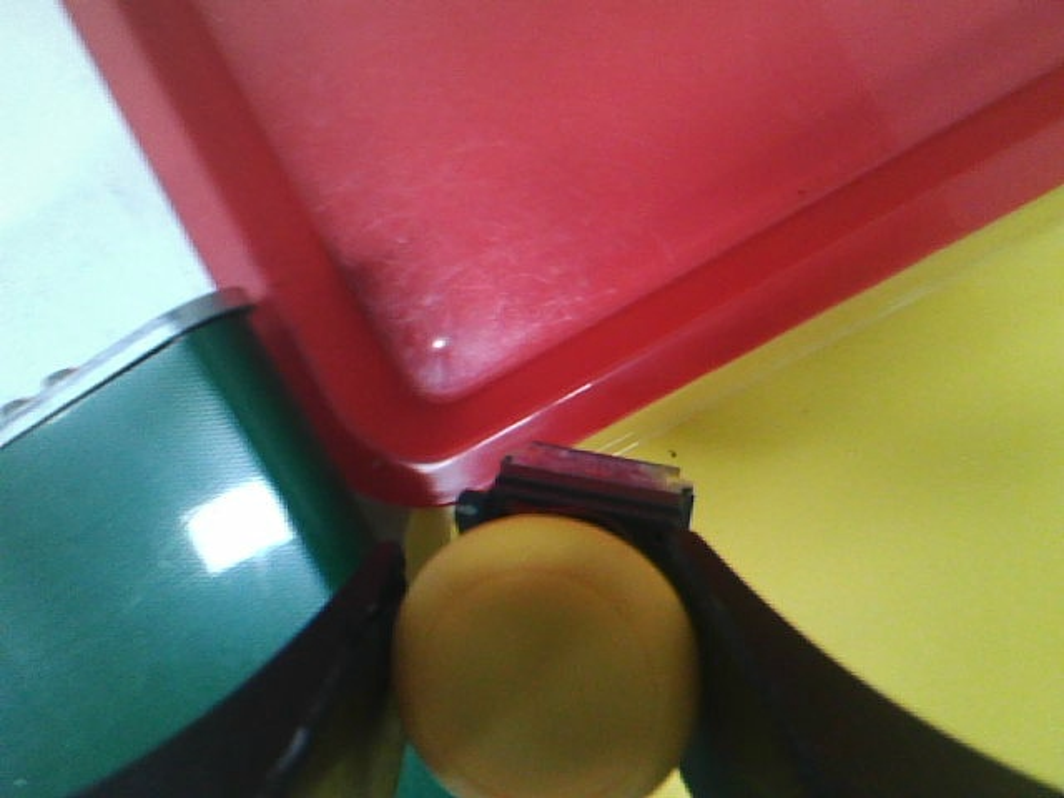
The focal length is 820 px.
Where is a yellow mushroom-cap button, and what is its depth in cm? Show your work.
Pixel: (546, 652)
Edges: (394, 656), (695, 656)
Size in the image = 695 - 394 = 301 px
Real size: about 3.4 cm
Depth = focal length * real size / size in the image = 820 * 3.4 / 301 = 9.3 cm
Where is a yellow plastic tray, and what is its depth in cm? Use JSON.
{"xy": [881, 547], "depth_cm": 22.8}
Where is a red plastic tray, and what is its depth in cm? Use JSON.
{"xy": [665, 201], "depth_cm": 22.7}
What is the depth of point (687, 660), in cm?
9.0
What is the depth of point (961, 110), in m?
0.216
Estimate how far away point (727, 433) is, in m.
0.230
